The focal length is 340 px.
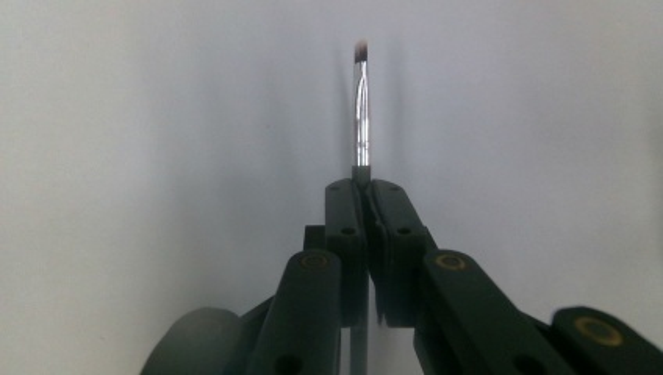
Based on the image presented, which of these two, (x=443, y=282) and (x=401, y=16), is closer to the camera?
(x=443, y=282)

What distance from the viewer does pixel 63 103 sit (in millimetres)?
128

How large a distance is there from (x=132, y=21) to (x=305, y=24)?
0.213ft

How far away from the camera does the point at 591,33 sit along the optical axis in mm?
119

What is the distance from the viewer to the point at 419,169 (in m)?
0.124

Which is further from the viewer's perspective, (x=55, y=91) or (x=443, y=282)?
(x=55, y=91)

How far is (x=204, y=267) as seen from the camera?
0.129 m

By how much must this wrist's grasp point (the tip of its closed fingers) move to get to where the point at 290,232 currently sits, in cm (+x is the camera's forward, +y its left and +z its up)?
(1.5, 2.4, -1.0)

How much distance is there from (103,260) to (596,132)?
0.189 metres

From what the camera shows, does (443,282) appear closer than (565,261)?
Yes

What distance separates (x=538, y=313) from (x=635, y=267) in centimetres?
3.8

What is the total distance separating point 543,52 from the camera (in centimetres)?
12.0

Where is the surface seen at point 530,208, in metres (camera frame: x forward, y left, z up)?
(0.123, -0.072, -0.008)

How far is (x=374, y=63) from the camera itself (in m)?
0.123

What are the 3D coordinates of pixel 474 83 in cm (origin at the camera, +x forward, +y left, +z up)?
(12.1, -5.1, 3.7)

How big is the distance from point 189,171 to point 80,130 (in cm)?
4.5

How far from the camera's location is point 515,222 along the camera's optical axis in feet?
0.404

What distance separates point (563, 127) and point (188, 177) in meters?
0.138

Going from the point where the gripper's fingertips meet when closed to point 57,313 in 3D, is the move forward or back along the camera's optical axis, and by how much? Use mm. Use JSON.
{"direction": "forward", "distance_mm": 20}

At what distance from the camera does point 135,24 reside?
0.125 meters

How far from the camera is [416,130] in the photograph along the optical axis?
12.3cm

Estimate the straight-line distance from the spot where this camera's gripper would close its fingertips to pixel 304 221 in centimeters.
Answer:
2.4

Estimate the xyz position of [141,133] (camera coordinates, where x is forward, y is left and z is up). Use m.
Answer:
(0.127, 0.071, 0.020)

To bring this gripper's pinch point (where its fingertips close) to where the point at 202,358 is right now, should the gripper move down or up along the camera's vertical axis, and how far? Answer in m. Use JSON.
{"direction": "down", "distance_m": 0.017}
